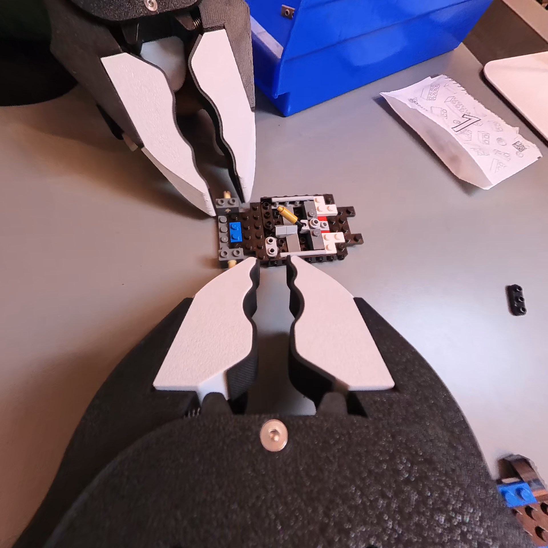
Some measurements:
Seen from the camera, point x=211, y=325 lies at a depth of 82 millimeters.
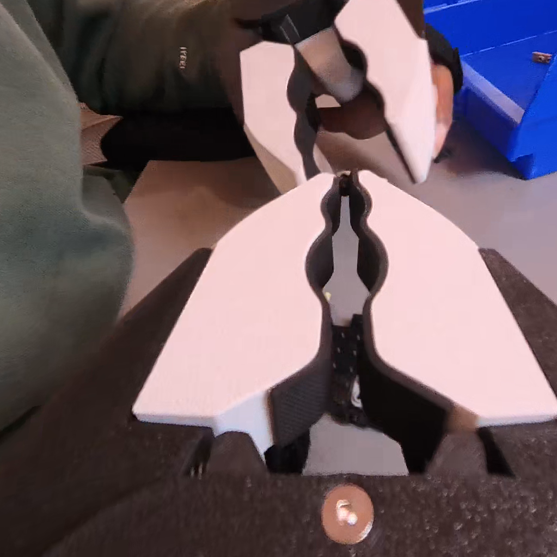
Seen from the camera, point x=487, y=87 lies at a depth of 255 millimeters.
